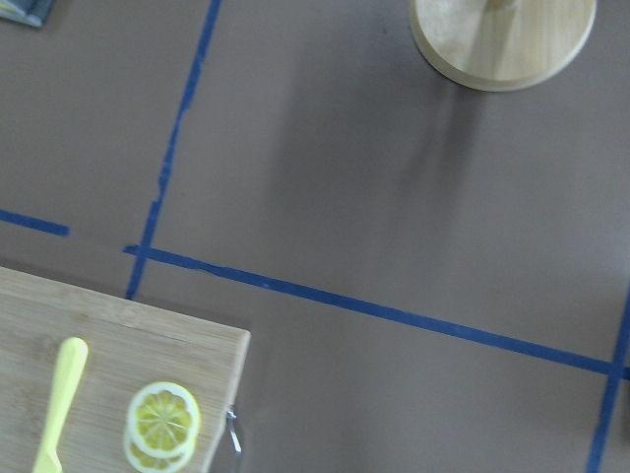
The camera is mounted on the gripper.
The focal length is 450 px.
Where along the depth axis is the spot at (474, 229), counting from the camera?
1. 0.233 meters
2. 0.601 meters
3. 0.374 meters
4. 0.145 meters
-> 3. 0.374 meters
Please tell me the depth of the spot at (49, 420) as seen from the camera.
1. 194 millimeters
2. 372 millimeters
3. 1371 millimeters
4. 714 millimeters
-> 2. 372 millimeters
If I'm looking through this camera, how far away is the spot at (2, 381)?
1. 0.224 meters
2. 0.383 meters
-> 2. 0.383 meters
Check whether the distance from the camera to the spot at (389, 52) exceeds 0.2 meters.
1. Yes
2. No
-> 1. Yes
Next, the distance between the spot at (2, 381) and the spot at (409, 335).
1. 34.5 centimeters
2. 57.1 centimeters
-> 1. 34.5 centimeters
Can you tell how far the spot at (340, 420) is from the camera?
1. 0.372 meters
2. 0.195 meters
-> 1. 0.372 meters
